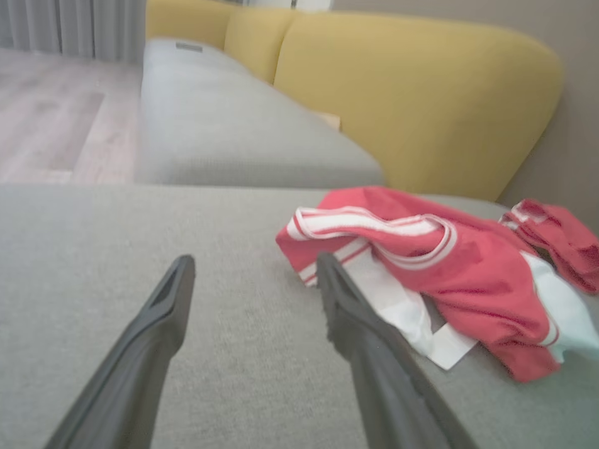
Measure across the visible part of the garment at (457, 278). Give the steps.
Actual size ≈ 19.9 cm
Endpoints: (303, 208), (551, 321)
Size in the image = √((551 − 303)² + (321 − 208)²) = 273 px
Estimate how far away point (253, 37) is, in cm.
183.3
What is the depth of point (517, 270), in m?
0.243
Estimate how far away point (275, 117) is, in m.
0.827
